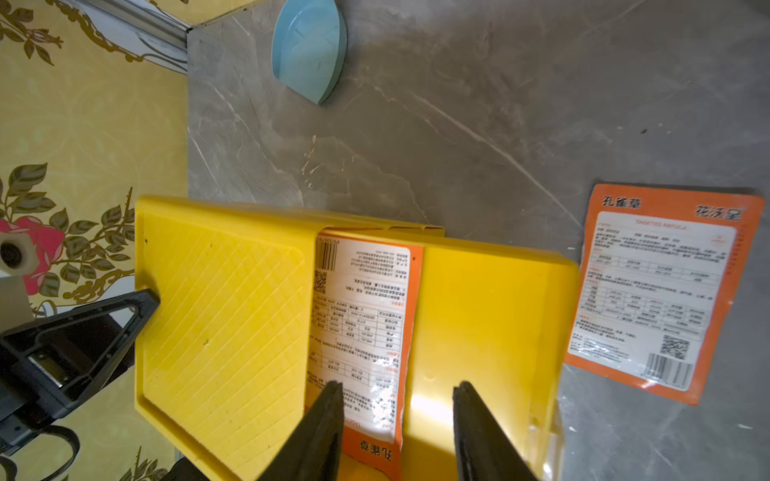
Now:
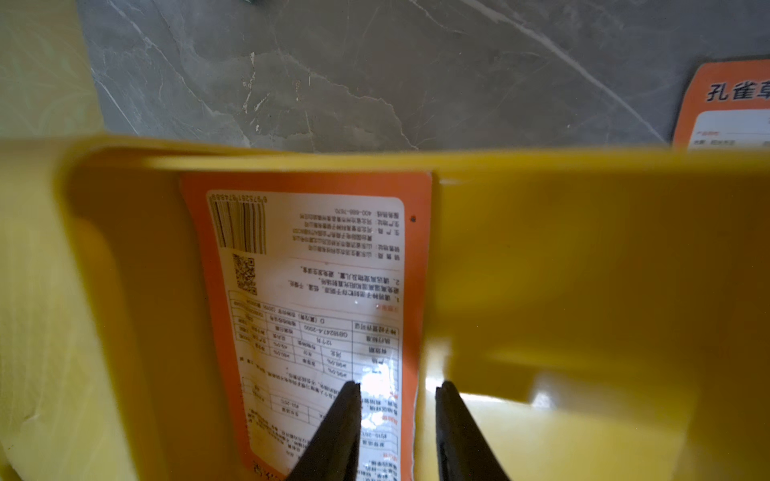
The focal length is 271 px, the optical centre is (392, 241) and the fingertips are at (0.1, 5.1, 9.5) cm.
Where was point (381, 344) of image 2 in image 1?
[392, 324]
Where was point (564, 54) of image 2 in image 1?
[520, 166]
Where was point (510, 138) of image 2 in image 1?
[486, 213]
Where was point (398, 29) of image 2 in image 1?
[416, 136]
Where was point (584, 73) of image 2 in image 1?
[532, 180]
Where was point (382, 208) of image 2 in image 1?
[400, 252]
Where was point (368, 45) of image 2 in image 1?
[396, 143]
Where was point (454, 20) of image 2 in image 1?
[452, 136]
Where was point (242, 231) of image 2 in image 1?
[322, 257]
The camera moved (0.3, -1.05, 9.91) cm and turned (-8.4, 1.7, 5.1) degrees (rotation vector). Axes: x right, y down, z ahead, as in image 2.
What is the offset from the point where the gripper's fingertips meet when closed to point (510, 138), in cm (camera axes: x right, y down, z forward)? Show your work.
Match in image 1: (486, 213)
Lens distortion: small
With the camera's turn undone = (486, 213) rotated by (8.4, -1.7, -5.1) degrees = (475, 164)
Shift in x = 475 - 510 = -35 px
Pixels from centre = 475 - 392 = 83 px
Depth = (focal length · move right - pixels from centre · move ahead) / shift = (271 · 0.3 - 83 · 9.91) / (-35) = (81.3 - 822.53) / (-35) = -741.23 / (-35) = 21.2 cm
Right of the camera ≈ 9.2 cm
Down from the camera ≈ -7.5 cm
From the fingertips = (right, down, depth) - fingertips = (9.2, -7.5, 21.2) - (0.1, 5.1, 9.5) = (9.1, -12.6, 11.7) cm
Between the fingers? no
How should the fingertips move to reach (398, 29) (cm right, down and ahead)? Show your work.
Match in image 1: (416, 136)
Lens distortion: small
With the camera's turn undone = (416, 136) rotated by (8.4, -1.7, -5.1) degrees = (397, 86)
Shift in y = 86 - 29 = 57 px
Pixels from centre = 86 - 241 = -155 px
Depth = (focal length · move down - pixels from centre · move ahead) / shift = (271 · (-1.05) - (-155) · 9.91) / 57 = (-284.55 - (-1536.05)) / 57 = 1251.5 / 57 = 22.0 cm
Right of the camera ≈ 0.5 cm
Down from the camera ≈ -16.1 cm
From the fingertips = (right, down, depth) - fingertips = (0.5, -16.1, 22.0) - (0.1, 5.1, 9.5) = (0.4, -21.2, 12.5) cm
Between the fingers? no
